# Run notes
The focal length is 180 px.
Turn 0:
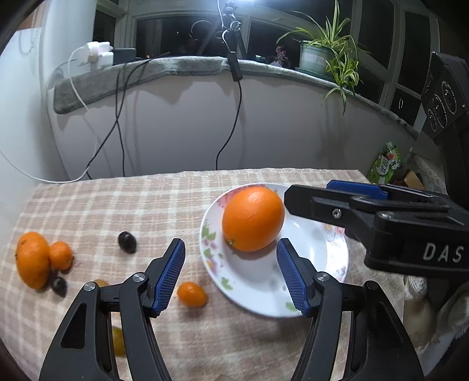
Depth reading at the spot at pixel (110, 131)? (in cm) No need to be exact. 35 cm
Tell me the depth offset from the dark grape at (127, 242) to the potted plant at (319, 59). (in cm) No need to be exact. 19 cm
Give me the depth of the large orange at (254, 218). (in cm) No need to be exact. 17 cm
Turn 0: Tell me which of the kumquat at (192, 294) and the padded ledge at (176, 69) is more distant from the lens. the padded ledge
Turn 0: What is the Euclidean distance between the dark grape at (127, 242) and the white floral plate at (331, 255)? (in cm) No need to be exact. 24 cm
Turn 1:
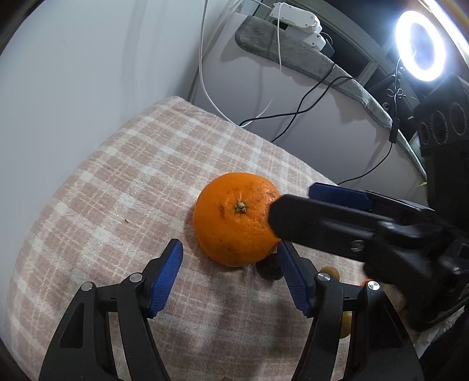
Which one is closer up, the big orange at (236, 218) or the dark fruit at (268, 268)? the big orange
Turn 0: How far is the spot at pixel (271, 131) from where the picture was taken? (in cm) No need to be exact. 46 cm
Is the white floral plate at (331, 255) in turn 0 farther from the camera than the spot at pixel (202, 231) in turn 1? yep
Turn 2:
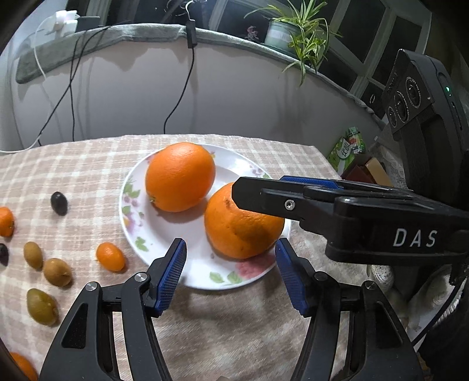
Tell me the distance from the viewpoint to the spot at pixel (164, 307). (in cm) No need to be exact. 7 cm
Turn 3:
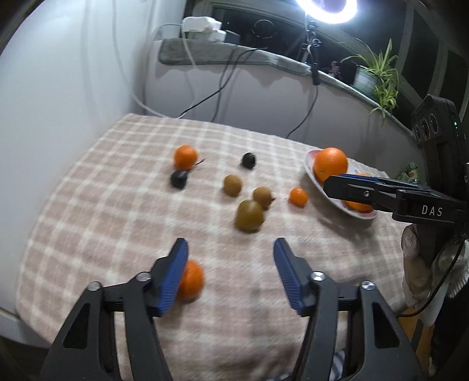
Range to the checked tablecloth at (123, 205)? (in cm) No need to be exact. 19 cm
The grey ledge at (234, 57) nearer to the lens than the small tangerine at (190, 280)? nope
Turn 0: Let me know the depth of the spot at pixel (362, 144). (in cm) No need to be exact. 55 cm
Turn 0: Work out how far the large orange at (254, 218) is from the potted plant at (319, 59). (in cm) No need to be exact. 52 cm
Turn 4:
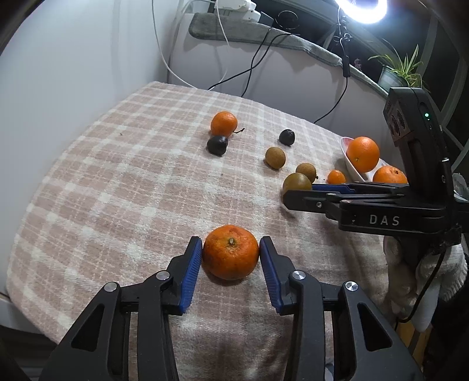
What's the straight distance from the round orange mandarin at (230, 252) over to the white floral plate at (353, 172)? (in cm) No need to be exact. 23 cm
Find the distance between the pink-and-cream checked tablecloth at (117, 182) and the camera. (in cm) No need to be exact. 15 cm
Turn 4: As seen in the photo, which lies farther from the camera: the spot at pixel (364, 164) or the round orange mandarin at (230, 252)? the spot at pixel (364, 164)
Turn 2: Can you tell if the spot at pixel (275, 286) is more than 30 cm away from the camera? nope
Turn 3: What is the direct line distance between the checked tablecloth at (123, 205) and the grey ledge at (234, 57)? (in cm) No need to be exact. 45 cm
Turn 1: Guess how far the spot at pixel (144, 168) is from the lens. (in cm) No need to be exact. 16 cm
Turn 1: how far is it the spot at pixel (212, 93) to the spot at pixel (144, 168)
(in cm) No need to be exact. 31 cm
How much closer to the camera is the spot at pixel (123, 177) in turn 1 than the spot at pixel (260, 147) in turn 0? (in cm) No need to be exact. 34 cm
